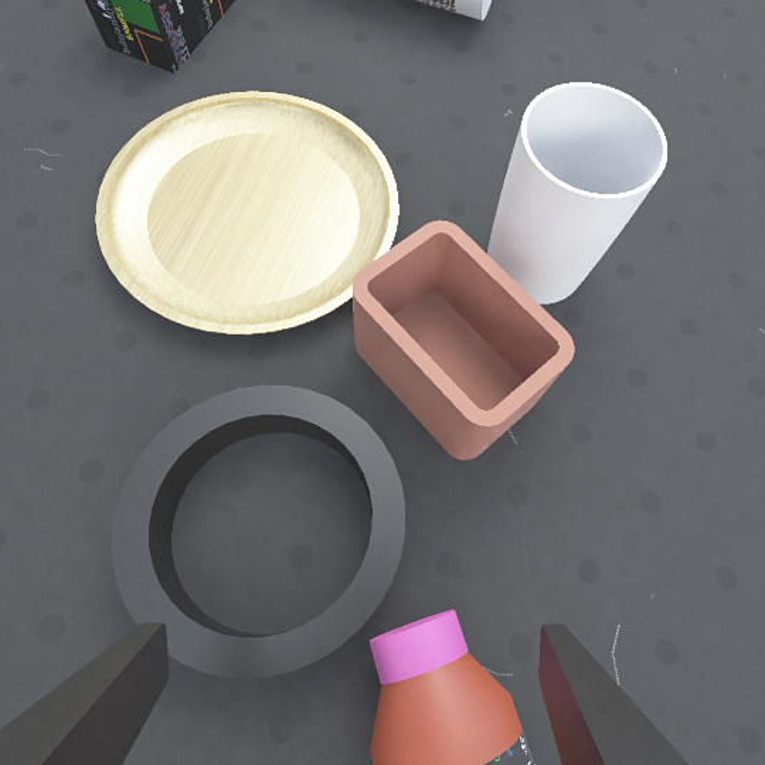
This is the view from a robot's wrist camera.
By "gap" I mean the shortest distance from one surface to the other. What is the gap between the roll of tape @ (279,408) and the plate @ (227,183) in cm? ~2.9 centimeters.
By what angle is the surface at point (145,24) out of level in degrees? ~90°.
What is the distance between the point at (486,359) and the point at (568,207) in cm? ~7.4 centimeters.
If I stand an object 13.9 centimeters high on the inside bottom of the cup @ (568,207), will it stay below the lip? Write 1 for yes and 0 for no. 0
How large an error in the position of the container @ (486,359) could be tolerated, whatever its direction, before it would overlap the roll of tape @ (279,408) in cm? ~2.2 centimeters.
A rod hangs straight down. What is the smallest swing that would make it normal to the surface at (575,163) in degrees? ~88°.
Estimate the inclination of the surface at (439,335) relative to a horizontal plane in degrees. ~0°.
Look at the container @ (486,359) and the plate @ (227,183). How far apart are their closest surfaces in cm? ~1.0 centimeters.
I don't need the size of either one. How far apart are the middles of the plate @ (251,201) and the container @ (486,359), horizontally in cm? ~11.7 centimeters.
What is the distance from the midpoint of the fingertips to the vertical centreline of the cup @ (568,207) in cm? ~18.3 centimeters.
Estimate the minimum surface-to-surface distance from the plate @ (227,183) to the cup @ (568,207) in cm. ~4.4 centimeters.
